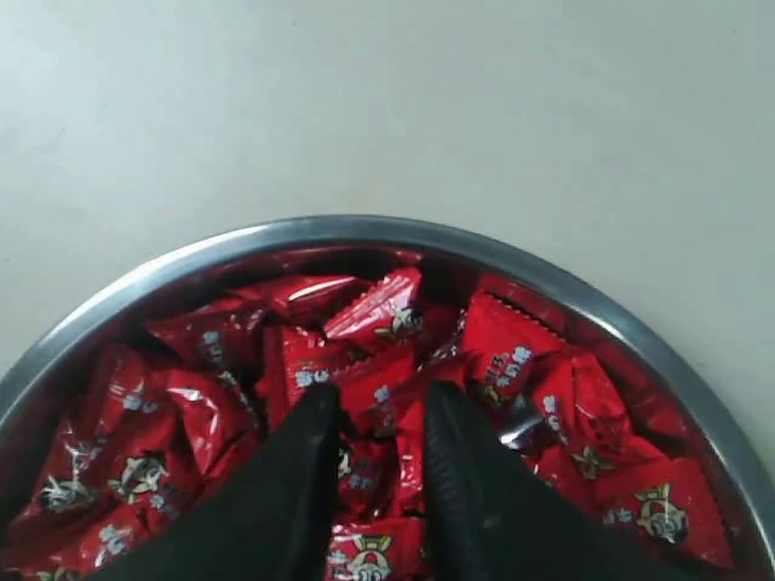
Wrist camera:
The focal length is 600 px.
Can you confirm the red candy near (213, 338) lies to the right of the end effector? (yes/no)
No

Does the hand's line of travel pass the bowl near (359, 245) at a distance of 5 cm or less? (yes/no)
Yes

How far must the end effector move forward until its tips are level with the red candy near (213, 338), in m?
0.048 m

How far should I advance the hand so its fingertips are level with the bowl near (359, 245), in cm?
5.2 cm

